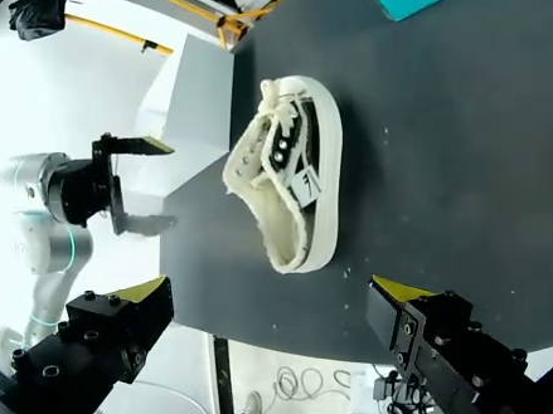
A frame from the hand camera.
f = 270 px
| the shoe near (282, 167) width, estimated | 5.4 inches |
